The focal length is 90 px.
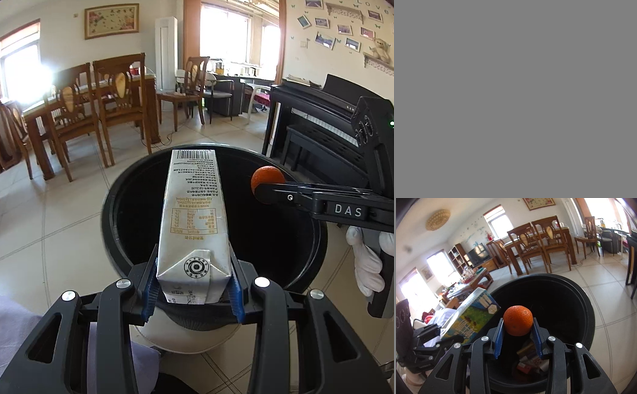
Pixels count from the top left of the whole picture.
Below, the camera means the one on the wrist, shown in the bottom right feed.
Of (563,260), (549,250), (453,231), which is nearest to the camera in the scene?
(549,250)

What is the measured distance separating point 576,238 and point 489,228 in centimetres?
303.5

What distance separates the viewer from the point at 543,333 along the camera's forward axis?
8.7 cm

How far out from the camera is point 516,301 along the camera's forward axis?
12.10 inches

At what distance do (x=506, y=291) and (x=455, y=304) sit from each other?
1.343m

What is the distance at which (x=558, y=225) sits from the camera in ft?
3.298

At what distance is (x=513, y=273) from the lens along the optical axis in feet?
7.725

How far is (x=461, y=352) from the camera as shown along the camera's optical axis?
60mm

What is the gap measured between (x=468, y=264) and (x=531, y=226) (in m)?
3.547

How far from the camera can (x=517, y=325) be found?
10.5 cm

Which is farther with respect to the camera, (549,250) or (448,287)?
(448,287)

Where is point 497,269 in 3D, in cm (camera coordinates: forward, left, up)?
(323.1, 71.8, 105.0)

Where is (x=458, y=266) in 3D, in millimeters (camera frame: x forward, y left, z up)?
(3769, 2921, 1592)

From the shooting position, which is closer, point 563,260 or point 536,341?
point 536,341

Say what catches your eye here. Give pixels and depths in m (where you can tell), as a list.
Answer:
- orange [518, 322]: 0.105 m
- open bin [569, 291]

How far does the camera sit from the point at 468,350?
0.226ft

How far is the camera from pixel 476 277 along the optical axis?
1.996m

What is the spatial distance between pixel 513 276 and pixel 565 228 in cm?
156.6
